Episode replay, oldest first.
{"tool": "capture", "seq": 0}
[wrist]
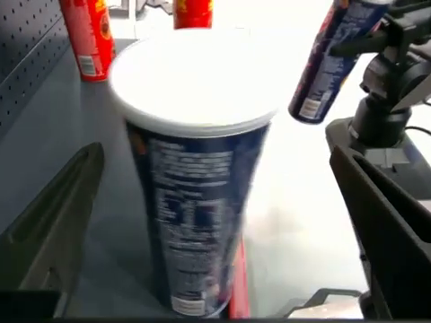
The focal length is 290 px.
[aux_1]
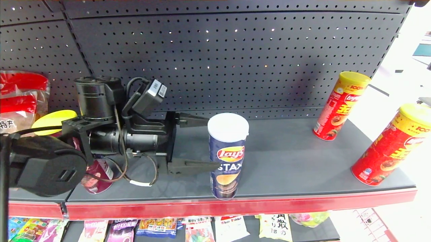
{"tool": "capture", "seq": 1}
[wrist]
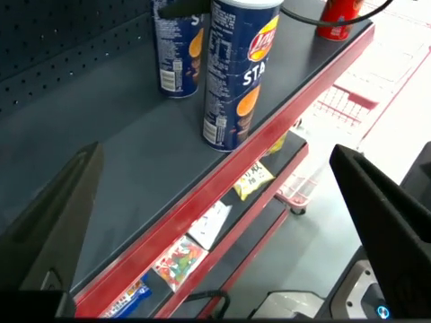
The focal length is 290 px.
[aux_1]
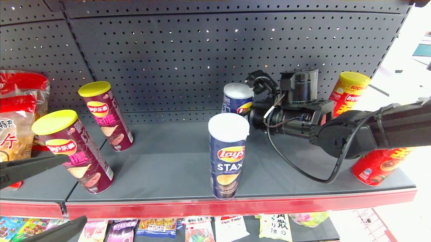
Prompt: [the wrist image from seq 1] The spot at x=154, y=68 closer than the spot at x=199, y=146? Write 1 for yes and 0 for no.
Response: 0

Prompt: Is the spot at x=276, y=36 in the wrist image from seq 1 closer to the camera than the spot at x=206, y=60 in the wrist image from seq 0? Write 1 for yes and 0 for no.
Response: 0

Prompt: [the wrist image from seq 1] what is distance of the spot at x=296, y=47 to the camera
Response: About 58.3 cm

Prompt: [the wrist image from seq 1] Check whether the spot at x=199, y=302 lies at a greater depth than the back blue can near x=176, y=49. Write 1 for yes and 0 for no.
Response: 1

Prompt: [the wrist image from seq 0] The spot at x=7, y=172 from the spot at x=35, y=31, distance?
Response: About 26.7 cm

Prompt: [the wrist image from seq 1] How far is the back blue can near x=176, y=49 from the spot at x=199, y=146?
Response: About 14.3 cm

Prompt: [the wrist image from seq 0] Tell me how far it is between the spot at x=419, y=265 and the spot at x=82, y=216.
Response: About 10.1 cm

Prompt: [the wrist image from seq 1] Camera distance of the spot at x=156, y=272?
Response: About 68.6 cm

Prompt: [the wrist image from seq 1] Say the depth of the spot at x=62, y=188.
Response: About 9.1 cm

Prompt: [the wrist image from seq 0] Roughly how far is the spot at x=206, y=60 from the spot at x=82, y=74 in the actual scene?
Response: About 41.2 cm

